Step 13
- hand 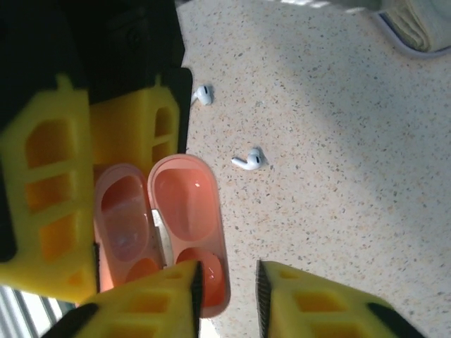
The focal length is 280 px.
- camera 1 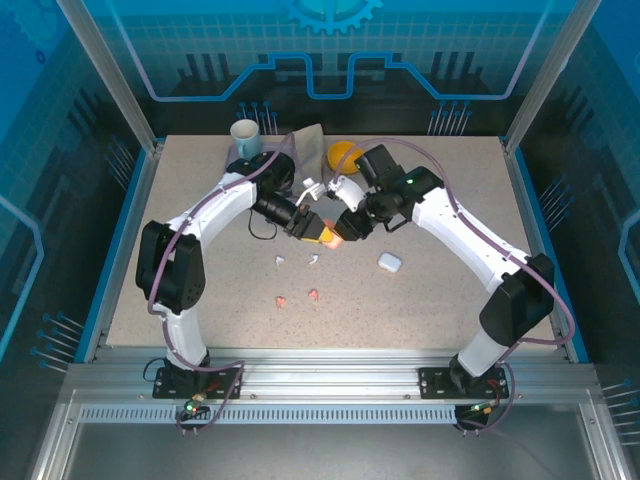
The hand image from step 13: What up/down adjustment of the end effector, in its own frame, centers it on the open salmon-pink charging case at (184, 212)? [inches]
1.0 inches up
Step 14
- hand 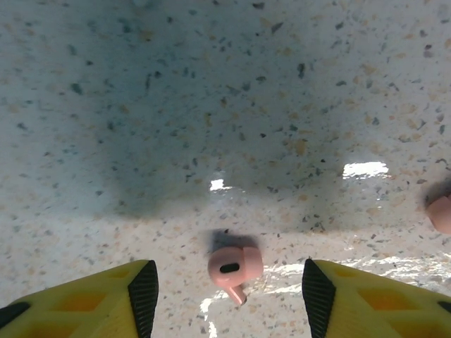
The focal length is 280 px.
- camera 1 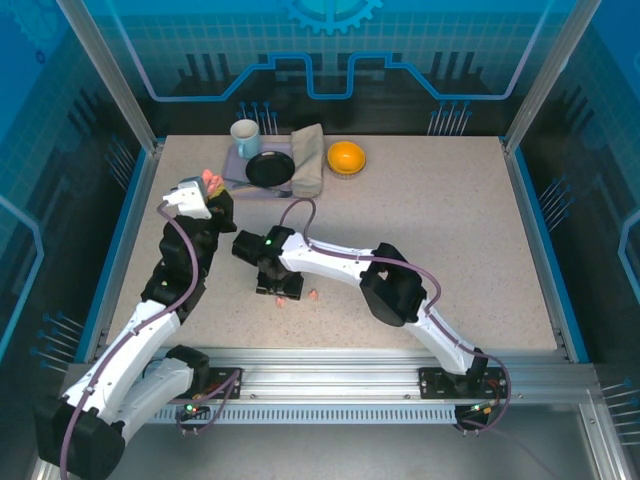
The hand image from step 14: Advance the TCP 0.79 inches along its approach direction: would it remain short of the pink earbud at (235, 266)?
no
